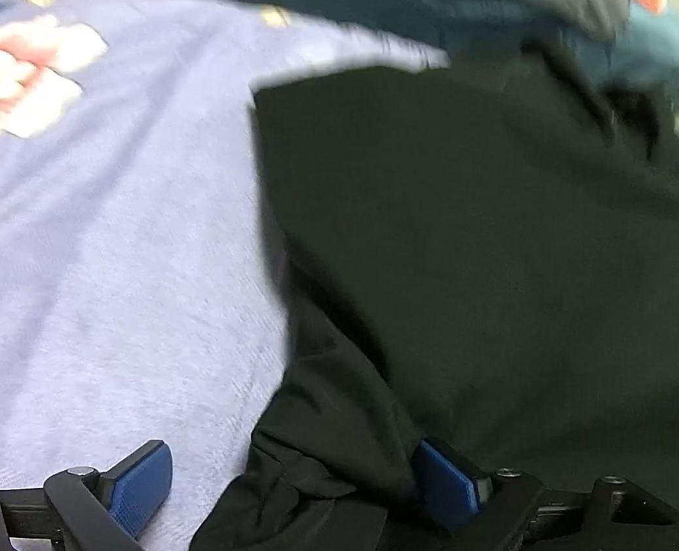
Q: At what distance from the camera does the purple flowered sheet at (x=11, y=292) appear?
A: 0.165 metres
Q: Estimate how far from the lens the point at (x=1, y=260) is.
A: 0.171 metres
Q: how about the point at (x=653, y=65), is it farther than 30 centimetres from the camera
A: yes
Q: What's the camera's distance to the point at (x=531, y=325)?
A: 0.174 metres
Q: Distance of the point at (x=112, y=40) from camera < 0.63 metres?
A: yes
